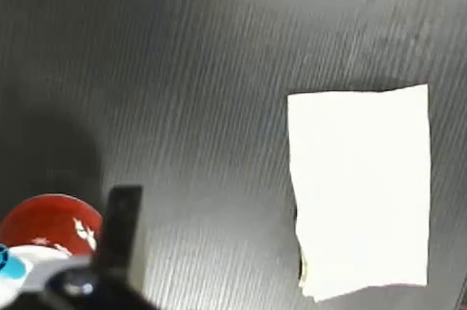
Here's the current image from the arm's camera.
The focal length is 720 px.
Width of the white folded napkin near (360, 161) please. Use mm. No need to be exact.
105mm

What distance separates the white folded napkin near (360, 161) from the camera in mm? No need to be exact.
557mm

